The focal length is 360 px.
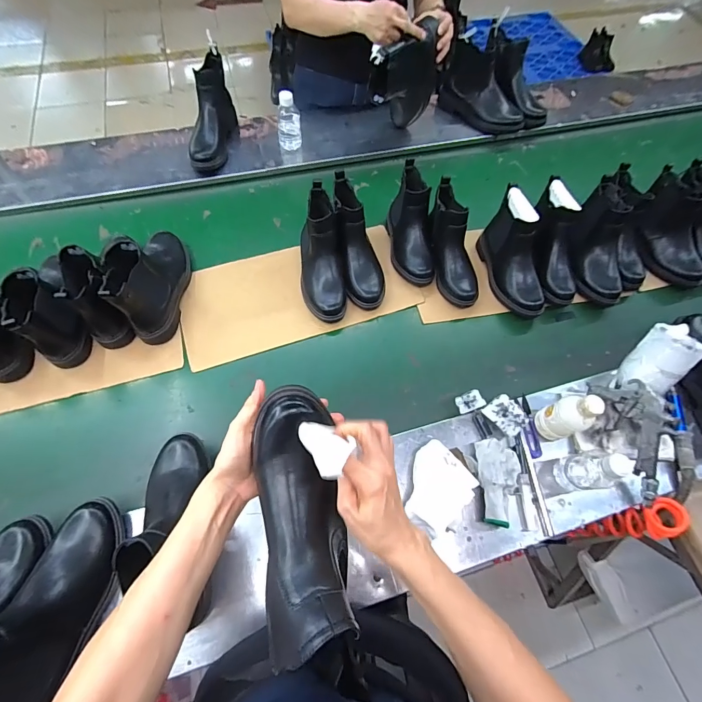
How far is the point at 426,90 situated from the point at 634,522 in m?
1.079

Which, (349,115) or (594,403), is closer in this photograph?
(594,403)

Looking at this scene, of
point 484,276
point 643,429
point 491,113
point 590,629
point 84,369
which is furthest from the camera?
point 590,629

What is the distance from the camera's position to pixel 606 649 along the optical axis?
3.907 feet

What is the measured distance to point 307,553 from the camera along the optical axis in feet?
1.081

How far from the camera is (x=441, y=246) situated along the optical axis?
0.804 metres

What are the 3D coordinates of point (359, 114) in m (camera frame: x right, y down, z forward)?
(0.026, -0.727, 1.117)

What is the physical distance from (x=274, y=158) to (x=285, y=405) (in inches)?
34.95

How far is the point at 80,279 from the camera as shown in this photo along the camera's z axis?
0.634m

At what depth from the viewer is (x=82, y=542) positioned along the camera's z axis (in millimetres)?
541

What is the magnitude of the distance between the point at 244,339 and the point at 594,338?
2.538ft

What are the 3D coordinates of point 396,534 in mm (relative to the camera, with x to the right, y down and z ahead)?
(43, 173, 342)

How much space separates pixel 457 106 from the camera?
3.783 ft

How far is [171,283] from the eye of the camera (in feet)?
2.484

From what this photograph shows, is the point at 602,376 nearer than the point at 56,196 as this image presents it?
Yes

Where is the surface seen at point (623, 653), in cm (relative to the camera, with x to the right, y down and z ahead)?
(89.4, 99.3, 119.1)

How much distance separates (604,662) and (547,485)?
1.061 metres

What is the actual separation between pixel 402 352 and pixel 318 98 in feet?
2.800

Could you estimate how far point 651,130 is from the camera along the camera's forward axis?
120.3 centimetres

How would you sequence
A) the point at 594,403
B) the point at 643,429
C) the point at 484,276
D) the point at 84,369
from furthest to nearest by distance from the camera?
1. the point at 484,276
2. the point at 84,369
3. the point at 643,429
4. the point at 594,403

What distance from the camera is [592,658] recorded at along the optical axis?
3.891 feet

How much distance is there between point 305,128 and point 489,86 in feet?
1.792
